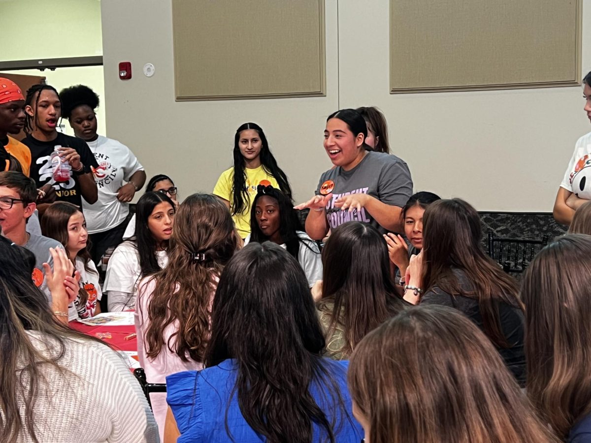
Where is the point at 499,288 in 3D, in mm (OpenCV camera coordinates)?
(719, 235, 2334)

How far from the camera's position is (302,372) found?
1.38 meters

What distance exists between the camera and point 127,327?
3.06 metres

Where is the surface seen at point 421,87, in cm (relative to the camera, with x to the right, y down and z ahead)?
(100, -106, 525)

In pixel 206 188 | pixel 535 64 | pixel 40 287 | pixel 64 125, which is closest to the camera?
pixel 40 287

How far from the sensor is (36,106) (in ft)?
13.5

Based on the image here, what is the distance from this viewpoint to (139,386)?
129 cm

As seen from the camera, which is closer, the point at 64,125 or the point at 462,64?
the point at 462,64

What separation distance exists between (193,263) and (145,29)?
4.34 meters

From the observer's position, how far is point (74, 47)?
7215mm

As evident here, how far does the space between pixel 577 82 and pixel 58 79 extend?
17.3 feet

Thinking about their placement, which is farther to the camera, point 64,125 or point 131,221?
point 64,125

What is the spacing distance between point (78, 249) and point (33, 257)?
2.01 m

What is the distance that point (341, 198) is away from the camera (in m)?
3.06

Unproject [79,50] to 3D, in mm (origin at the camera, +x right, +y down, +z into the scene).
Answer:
(-2342, -1851, 7184)

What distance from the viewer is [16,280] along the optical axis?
3.95 ft

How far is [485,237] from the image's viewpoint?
17.1ft

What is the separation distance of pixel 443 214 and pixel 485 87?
3036 mm

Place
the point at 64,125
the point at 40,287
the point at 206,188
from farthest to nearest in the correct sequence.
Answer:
the point at 64,125, the point at 206,188, the point at 40,287

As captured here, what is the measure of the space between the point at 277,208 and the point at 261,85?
82.4 inches

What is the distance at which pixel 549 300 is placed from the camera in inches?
54.3

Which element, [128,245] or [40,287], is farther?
[128,245]

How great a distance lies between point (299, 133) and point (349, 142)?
2256 mm
